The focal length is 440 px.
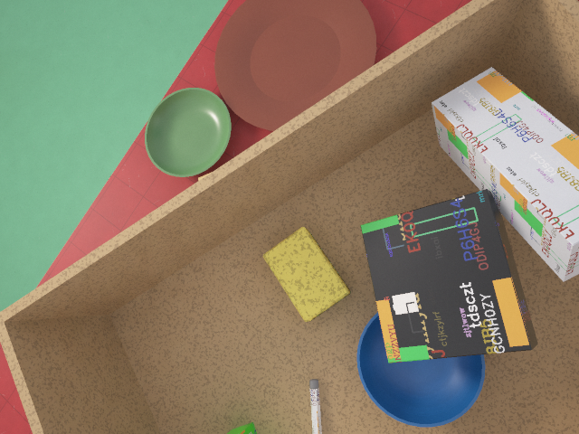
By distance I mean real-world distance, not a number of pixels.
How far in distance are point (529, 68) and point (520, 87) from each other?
4.0 cm

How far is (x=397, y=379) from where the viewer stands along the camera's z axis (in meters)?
0.49

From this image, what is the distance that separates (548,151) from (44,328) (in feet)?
1.70

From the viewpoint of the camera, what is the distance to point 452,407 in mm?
459

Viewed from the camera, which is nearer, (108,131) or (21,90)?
(108,131)

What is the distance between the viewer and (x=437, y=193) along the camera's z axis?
52.2cm

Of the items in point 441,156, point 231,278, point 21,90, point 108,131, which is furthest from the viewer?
point 21,90

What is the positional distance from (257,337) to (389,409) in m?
0.17

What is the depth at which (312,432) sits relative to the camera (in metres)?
0.51

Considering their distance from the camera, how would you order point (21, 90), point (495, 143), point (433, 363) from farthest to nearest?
point (21, 90), point (433, 363), point (495, 143)

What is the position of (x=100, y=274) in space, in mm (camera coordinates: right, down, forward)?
(-195, 59, 456)

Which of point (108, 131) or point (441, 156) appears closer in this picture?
point (441, 156)

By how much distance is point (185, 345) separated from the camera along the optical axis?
0.56 metres

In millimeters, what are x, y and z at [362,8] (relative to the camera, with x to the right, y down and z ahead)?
(94, -268, 569)

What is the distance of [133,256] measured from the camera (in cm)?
45.9

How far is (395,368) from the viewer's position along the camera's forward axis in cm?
49.7

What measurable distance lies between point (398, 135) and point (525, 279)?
219mm

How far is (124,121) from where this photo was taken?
5.657 feet

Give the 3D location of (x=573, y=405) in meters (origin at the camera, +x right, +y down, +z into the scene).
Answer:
(0.292, 0.194, 0.455)

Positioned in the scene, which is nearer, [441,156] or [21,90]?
[441,156]

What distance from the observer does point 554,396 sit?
460 millimetres

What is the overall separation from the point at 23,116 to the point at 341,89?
1878 millimetres

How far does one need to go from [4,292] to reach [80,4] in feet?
4.01
